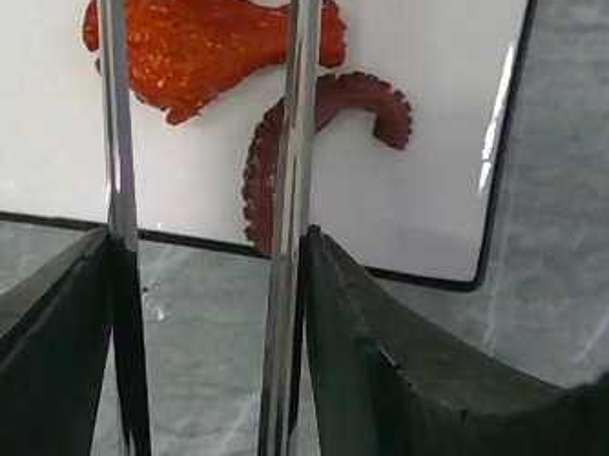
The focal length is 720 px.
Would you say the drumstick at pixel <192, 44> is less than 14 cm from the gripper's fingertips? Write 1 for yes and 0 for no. 1
